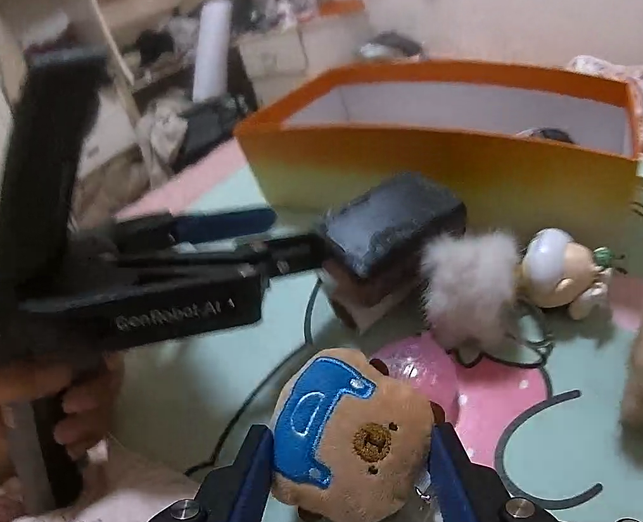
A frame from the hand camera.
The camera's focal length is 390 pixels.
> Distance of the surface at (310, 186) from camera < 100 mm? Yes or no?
No
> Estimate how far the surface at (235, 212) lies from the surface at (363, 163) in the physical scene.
~77 mm
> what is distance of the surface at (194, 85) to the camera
~1621 mm
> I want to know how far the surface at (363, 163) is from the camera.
~205 mm
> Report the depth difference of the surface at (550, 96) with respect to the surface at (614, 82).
~39 mm
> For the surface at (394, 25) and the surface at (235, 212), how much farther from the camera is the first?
~1206 mm
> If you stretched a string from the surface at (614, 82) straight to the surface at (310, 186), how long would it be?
~214 mm
